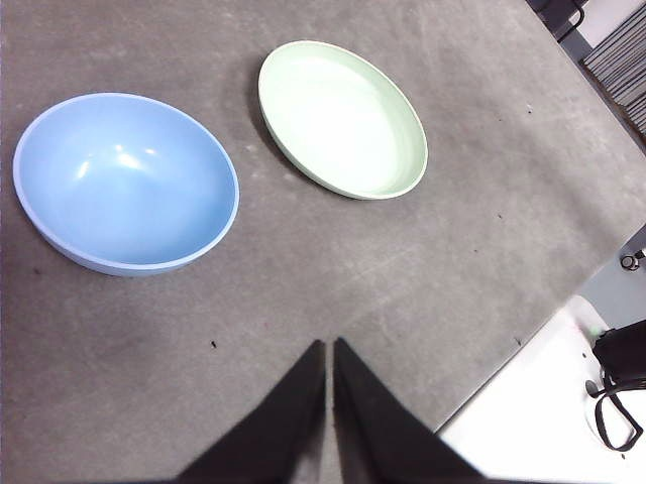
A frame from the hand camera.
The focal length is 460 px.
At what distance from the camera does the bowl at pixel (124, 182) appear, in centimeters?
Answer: 34.1 centimeters
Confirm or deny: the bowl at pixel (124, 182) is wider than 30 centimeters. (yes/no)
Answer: No
